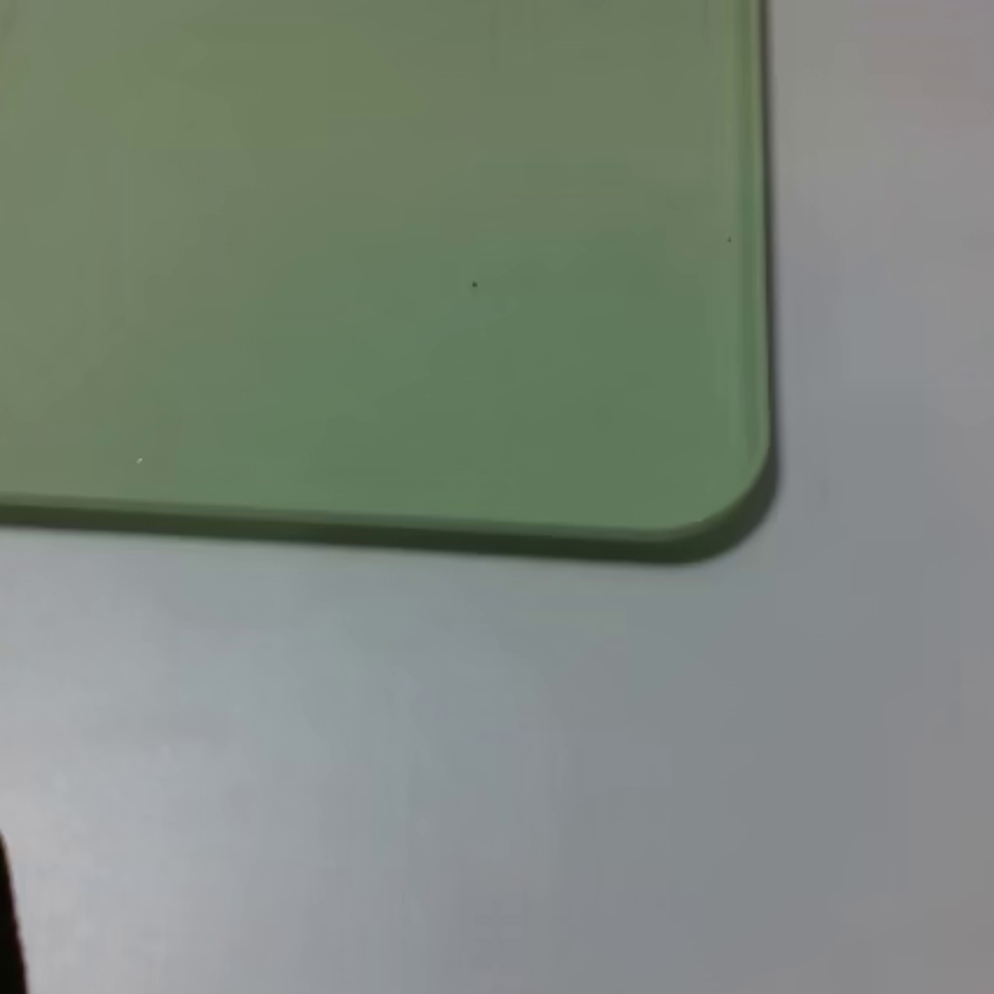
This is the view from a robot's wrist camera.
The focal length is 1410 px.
Distance, please: fingertips to the tray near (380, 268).
about 31.6 cm

